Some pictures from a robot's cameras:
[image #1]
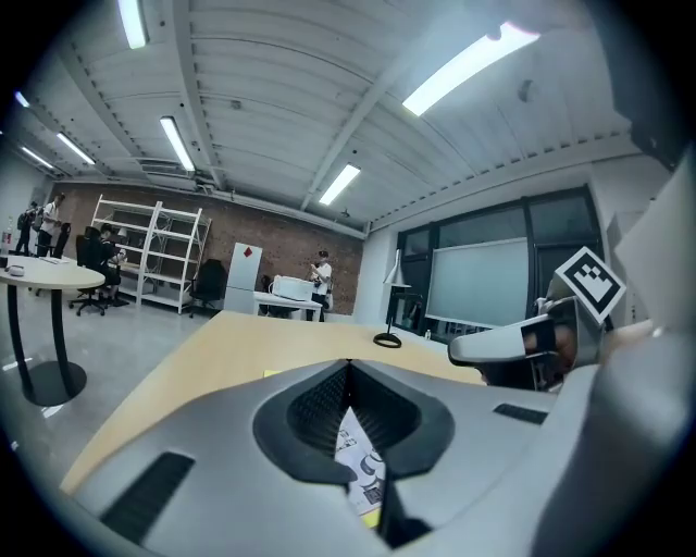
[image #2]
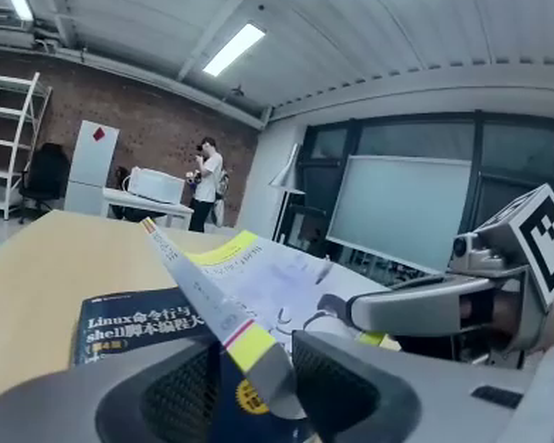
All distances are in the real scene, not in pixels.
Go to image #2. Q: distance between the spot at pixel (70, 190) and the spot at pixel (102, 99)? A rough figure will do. Around 1.6 m.
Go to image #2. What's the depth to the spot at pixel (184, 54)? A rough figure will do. Around 2.5 m.
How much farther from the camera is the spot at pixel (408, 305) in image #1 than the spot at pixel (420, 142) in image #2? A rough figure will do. 1.0 m.
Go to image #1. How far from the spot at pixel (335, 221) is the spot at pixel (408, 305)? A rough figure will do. Around 2.7 m.
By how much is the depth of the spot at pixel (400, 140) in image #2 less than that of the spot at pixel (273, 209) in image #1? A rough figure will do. 0.8 m.
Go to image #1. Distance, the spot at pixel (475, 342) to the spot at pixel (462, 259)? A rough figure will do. Around 2.9 m.
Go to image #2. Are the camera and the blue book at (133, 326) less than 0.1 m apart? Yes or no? No.
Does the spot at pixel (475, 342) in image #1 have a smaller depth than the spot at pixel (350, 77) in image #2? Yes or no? Yes.
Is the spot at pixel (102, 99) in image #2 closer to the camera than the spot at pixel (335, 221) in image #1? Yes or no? Yes.
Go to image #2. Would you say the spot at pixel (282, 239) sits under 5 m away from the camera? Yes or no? Yes.
